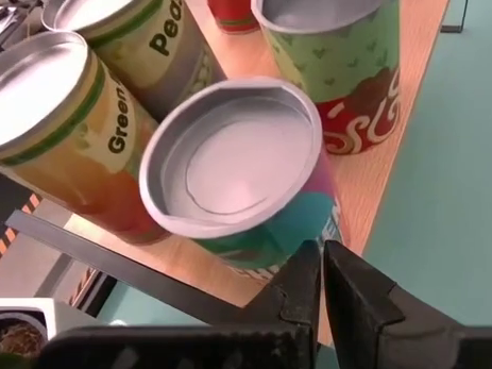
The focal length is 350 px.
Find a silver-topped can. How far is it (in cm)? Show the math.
Position in the image: (236, 182)
Edge pixels: (145, 203), (327, 161)
Span in the image = sqrt((327 - 145)**2 + (203 - 161)**2) = 187 px
Real span ~ 6.0 cm
Distance = focal length * real span / span in the image = 350 * 6.0 / 187 = 11.2 cm
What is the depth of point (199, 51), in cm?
19.7
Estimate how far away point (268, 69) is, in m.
0.26
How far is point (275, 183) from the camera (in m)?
0.11
